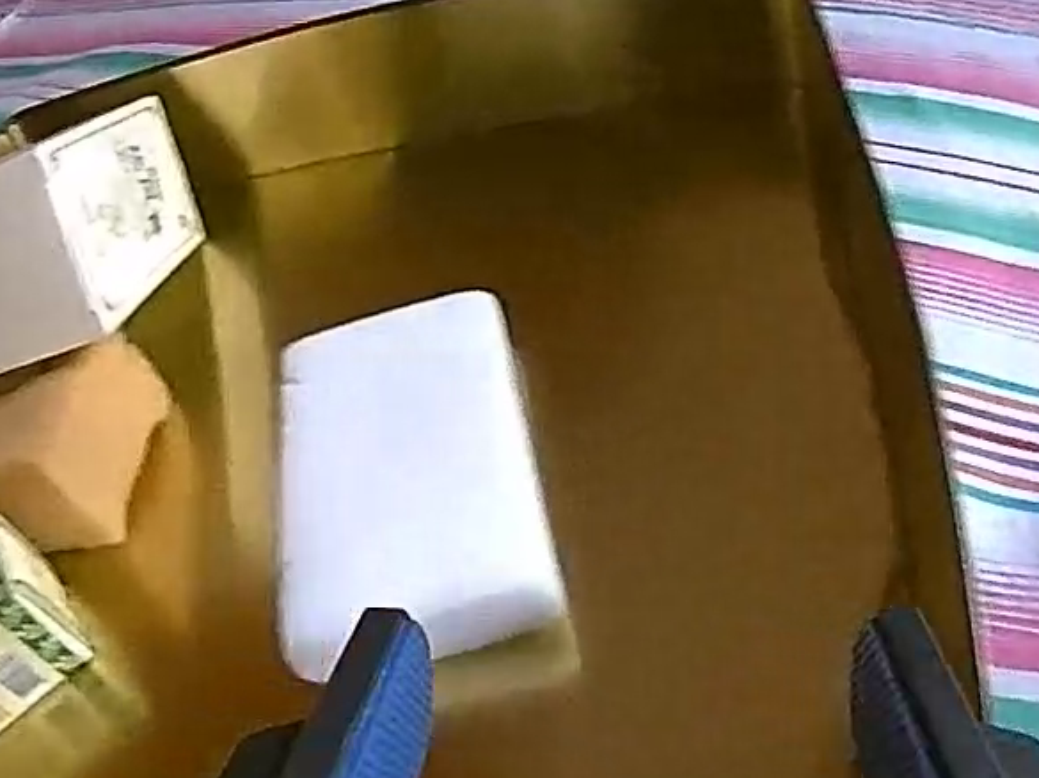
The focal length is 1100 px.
The white smooth rectangular soap bar at [411, 492]: how wide? 0.057 meters
what is distance between the white smooth rectangular soap bar at [411, 492] and the box at [45, 244] 0.116 meters
What's the camera depth reading for the tan rough-topped soap block at [55, 452]? 0.233 meters
